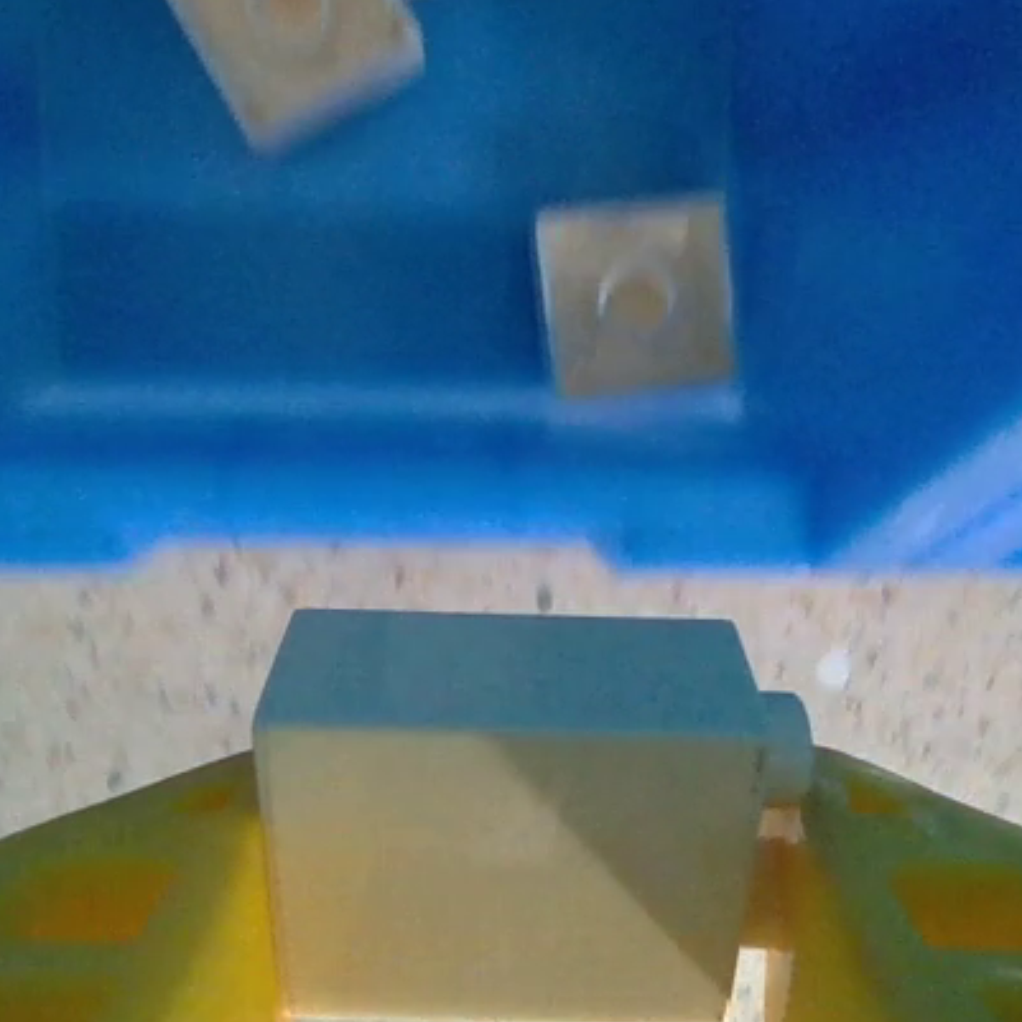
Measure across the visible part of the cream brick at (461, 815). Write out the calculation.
Actual size ≈ 3.9 cm
Opposite edges: (262, 811), (764, 822)
Size in pixels = √((764 - 262)² + (822 - 811)²) = 502 px
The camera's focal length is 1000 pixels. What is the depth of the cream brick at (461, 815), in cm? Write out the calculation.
Distance = focal length · actual size / size in pixels = 1000 · 3.9 / 502 = 7.8 cm
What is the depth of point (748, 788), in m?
0.08
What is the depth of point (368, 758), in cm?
7.5
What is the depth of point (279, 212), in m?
0.18
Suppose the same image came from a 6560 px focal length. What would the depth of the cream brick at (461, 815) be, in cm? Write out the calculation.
Distance = focal length · actual size / size in pixels = 6560 · 3.9 / 502 = 51.0 cm
